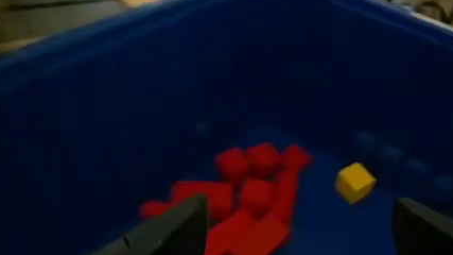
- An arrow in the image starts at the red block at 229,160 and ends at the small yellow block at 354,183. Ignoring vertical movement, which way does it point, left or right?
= right
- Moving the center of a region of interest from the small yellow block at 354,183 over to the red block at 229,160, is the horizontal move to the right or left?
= left
